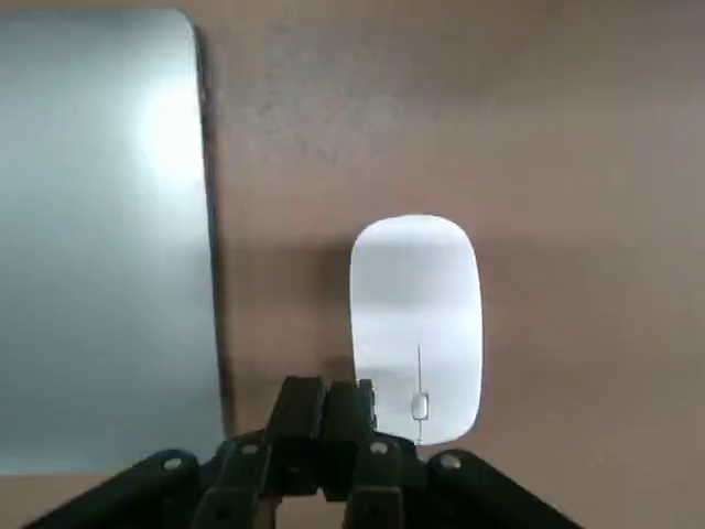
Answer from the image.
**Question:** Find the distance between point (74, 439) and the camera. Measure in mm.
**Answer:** Point (74, 439) sits 211 millimeters from the camera.

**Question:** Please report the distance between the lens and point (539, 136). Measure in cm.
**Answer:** In camera coordinates, point (539, 136) has a depth of 19.7 centimeters.

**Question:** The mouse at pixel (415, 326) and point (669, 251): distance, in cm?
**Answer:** In the real scene, the mouse at pixel (415, 326) and point (669, 251) are separated by 13.0 centimeters, point to point.

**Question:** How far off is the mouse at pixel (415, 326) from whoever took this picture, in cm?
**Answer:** The z-distance from the camera to the mouse at pixel (415, 326) is 19.4 centimeters.

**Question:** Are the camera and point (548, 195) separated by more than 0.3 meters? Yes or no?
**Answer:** No

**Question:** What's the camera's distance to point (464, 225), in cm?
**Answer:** Seen from the camera, point (464, 225) lies at a depth of 20.2 centimeters.

